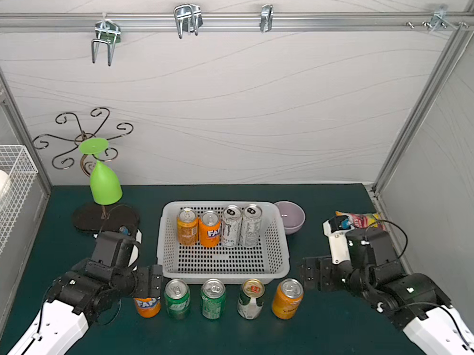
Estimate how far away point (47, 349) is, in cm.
46.5
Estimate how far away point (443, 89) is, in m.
0.962
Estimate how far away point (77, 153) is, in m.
0.879
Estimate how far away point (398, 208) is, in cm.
119.8
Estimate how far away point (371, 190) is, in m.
1.283
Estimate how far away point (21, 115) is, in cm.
103.7
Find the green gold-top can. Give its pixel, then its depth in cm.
(250, 304), 86.3 cm
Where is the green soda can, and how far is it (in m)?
(177, 291), 0.857 m
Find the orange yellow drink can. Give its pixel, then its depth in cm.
(289, 294), 86.5 cm
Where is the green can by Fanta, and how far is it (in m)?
(213, 290), 0.863 m
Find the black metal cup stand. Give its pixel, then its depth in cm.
(120, 219), 113.3 cm
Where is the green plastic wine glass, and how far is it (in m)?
(106, 186), 0.938 m
